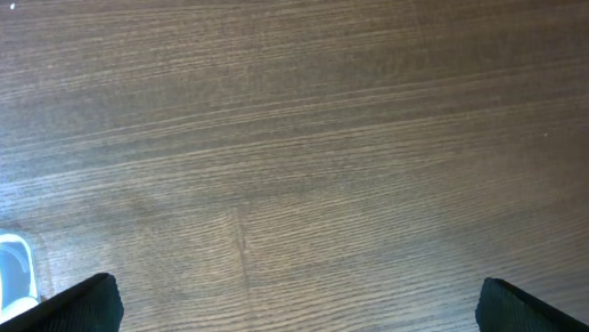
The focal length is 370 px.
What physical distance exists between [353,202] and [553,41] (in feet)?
0.721

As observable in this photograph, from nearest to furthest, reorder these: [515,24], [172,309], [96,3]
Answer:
[172,309] < [96,3] < [515,24]

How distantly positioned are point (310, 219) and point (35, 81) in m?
0.219

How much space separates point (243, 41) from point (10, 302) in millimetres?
231

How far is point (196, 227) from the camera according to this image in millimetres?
257

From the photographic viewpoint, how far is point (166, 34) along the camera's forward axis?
27.5 cm

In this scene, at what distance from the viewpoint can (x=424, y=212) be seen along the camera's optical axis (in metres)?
0.272

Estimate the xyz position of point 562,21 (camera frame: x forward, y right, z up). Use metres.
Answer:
(0.306, 0.227, 0.123)

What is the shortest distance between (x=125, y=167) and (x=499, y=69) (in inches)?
11.68

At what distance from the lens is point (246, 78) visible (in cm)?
27.5

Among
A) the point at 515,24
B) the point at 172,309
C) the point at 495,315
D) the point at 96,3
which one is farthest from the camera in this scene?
the point at 515,24

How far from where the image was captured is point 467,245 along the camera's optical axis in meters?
0.271

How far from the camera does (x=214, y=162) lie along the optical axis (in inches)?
10.40

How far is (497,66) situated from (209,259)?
0.880 ft

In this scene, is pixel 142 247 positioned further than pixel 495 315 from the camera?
Yes

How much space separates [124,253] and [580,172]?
13.63 inches

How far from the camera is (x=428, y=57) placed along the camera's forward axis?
0.290 m

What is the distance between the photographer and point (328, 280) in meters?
0.259

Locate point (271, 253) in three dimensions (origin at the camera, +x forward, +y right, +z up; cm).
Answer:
(25.8, -1.6, -6.1)

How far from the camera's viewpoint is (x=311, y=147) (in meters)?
0.272

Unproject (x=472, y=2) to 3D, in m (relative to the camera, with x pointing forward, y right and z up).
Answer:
(0.301, 0.148, 0.136)

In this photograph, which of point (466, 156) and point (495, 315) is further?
point (466, 156)
